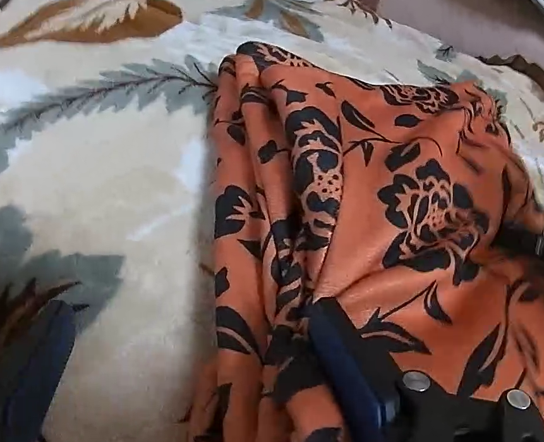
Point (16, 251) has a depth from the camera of 13.7 centimeters.
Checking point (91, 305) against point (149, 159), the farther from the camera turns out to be point (149, 159).
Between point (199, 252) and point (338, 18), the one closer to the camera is point (199, 252).
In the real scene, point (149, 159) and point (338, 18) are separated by 33.4 centimeters, point to point.
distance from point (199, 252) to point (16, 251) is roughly 8.1 centimeters
